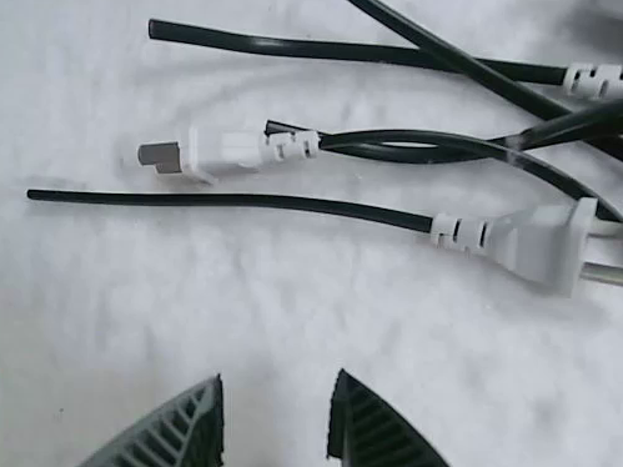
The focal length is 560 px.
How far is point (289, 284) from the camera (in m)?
0.164
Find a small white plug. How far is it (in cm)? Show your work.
Location: (537, 244)
Endpoints: (539, 207), (547, 287)
Apparent size = √((547 − 539)² + (287 − 207)²) = 80 px
Real size ≈ 2.0 cm
Distance from the camera = focal length × real size / apparent size = 560 × 2.0 / 80 = 14.0 cm
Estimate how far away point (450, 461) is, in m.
0.141
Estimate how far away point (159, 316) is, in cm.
16.9
